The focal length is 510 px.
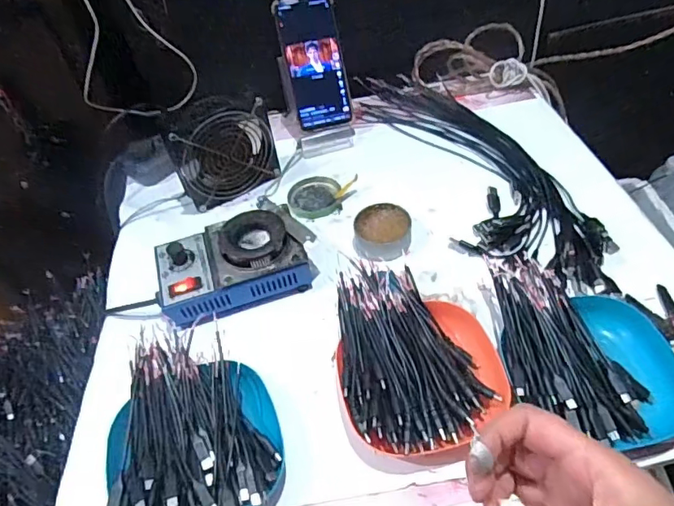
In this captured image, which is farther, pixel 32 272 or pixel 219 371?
pixel 32 272

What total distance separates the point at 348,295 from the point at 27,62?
20.04 inches

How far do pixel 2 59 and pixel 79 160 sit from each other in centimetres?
14.4

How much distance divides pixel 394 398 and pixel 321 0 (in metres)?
0.512

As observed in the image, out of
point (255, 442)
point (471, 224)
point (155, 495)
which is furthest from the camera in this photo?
point (471, 224)

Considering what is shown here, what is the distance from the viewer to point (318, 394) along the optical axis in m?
0.464

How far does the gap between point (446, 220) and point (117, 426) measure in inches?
15.51

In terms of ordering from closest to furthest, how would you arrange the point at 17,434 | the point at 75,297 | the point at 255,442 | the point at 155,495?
the point at 155,495
the point at 255,442
the point at 17,434
the point at 75,297

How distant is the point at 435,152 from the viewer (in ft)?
2.164

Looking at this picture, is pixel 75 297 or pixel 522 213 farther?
pixel 75 297

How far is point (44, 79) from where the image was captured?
67.0cm

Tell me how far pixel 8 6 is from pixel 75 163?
198 mm

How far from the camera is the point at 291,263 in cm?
51.8

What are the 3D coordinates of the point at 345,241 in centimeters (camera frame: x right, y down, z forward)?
(1.0, -1.3, 58.9)

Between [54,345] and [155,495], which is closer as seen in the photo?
[155,495]

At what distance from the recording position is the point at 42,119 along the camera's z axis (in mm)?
696

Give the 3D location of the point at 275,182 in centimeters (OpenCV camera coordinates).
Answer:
(-7.9, -9.0, 66.5)

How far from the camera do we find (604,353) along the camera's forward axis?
0.443 meters

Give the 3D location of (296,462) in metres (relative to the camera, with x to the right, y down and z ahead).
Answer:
(-0.035, 0.179, 0.434)

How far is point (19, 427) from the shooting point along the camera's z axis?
0.750 meters

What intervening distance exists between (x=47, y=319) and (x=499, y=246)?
0.685m

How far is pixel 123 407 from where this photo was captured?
0.437 meters

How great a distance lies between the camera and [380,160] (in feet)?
2.192
